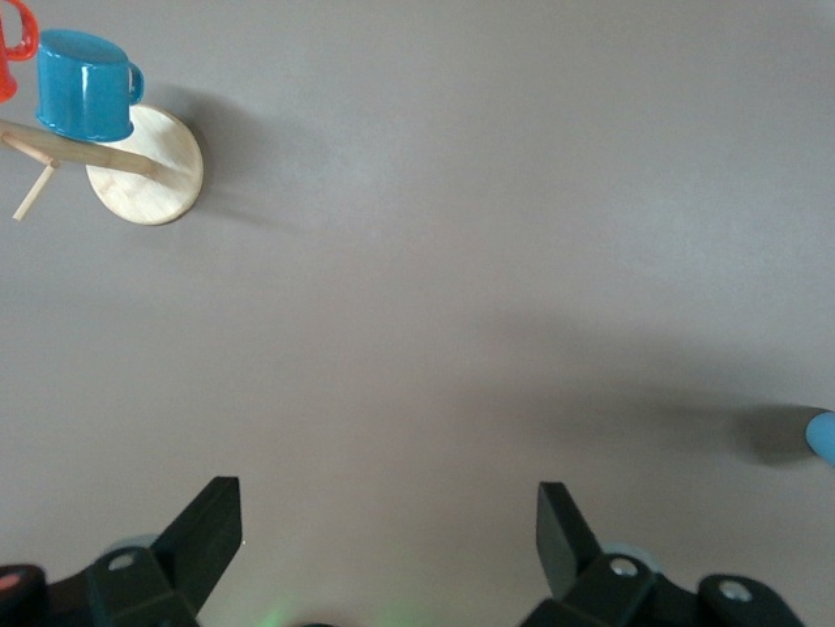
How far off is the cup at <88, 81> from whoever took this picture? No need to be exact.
about 42 centimetres

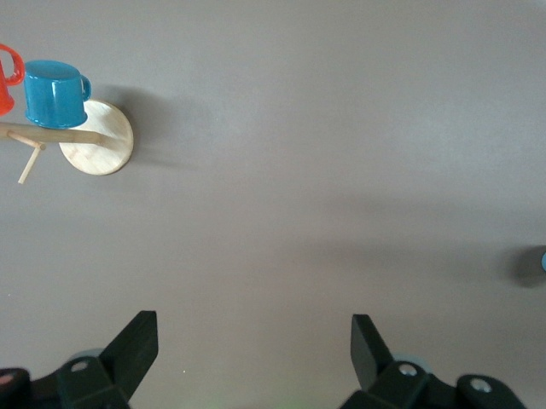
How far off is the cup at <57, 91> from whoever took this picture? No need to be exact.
about 43 centimetres

